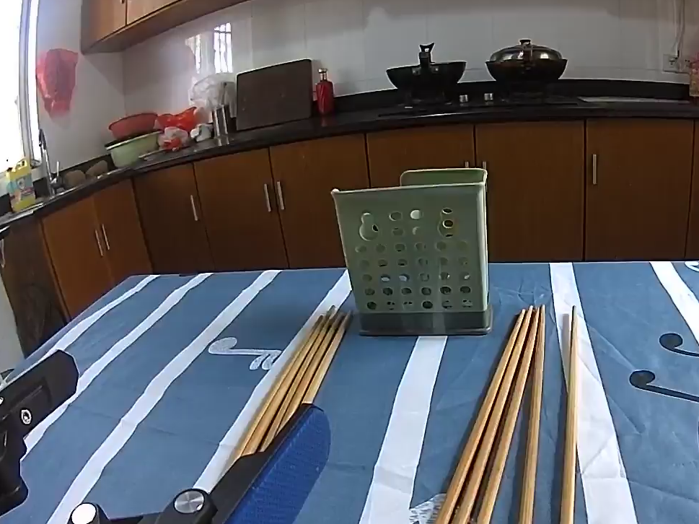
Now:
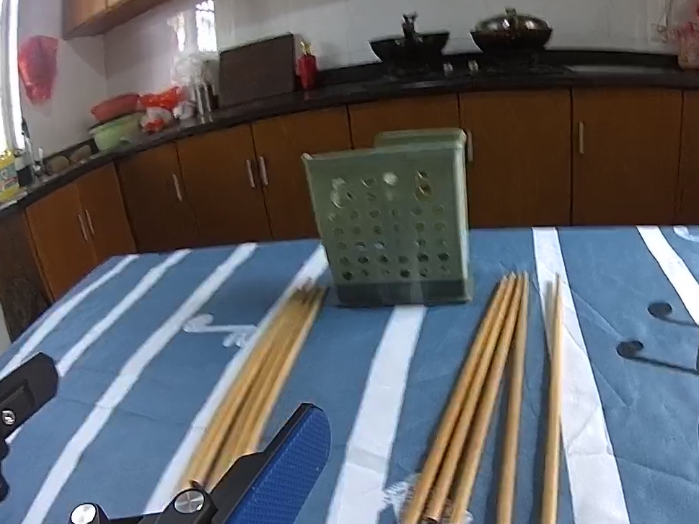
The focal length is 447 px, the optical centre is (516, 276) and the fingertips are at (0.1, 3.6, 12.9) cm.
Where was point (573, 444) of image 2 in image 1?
[589, 468]
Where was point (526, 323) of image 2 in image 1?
[543, 354]
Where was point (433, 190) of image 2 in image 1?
[457, 226]
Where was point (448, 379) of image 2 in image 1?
[470, 406]
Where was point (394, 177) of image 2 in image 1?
[419, 213]
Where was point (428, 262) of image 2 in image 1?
[450, 294]
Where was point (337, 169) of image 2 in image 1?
[365, 203]
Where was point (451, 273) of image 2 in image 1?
[472, 305]
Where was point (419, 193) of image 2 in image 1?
[443, 229]
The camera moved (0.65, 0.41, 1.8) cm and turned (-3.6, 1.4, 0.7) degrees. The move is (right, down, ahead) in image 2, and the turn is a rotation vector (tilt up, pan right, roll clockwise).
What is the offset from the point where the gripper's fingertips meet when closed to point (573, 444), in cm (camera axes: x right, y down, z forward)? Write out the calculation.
Match in image 1: (589, 468)
Lens distortion: too large to triangulate
Estimated depth: about 24.1 cm
Right of the camera: about 3.3 cm
Down from the camera: about 9.6 cm
Offset = (right, down, depth) - fingertips = (3.3, 9.6, 24.1) - (0.1, 3.6, 12.9) = (3.2, 6.0, 11.2) cm
Between the fingers? no
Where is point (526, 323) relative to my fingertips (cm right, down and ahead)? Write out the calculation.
Match in image 1: (543, 354)
Lens distortion: small
With the camera's turn undone = (543, 354) rotated by (3.6, -1.4, -0.7) degrees = (533, 325)
Disparity in x = 533 - 526 = 7 px, too small to triangulate
Estimated depth: about 34.8 cm
Right of the camera = (x - centre x) * depth / focal length = (526 - 516) * 34.8 / 447 = 0.8 cm
Down from the camera = (y - centre y) * depth / focal length = (323 - 276) * 34.8 / 447 = 3.7 cm
Offset = (right, down, depth) - fingertips = (0.8, 3.7, 34.8) - (0.1, 3.6, 12.9) = (0.7, 0.1, 21.9) cm
Between the fingers? no
